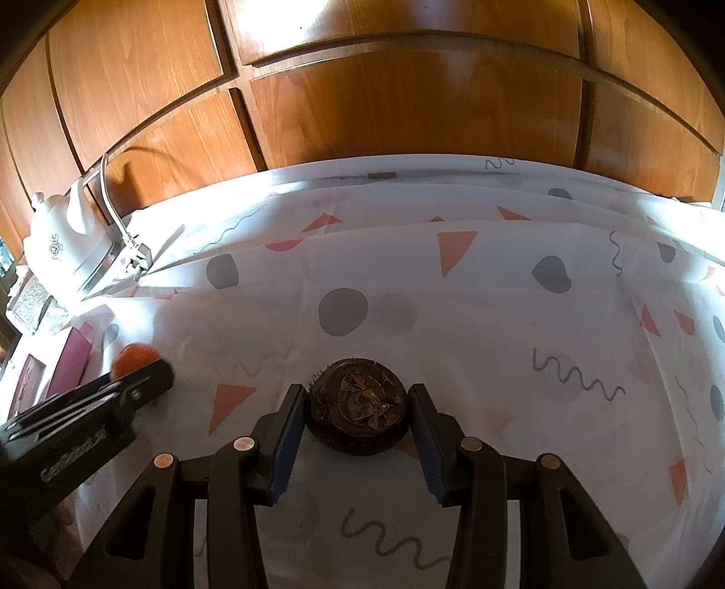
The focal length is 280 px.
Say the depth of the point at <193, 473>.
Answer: 64 mm.
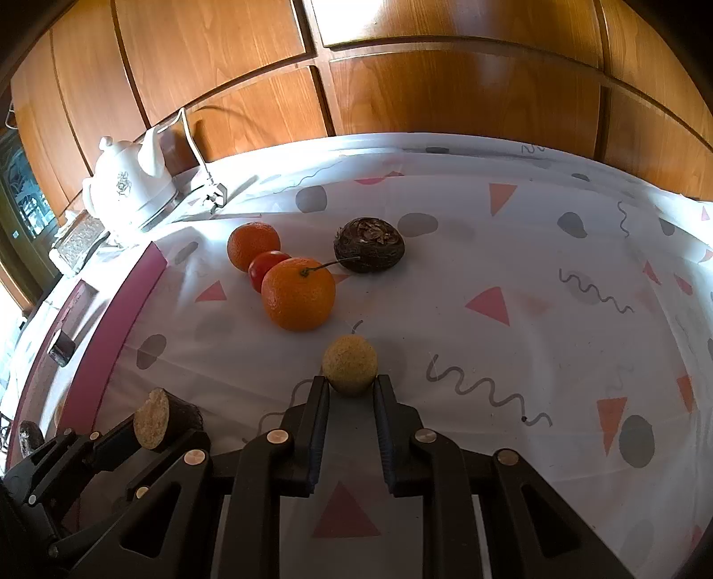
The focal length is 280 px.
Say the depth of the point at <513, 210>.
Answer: 179 mm.
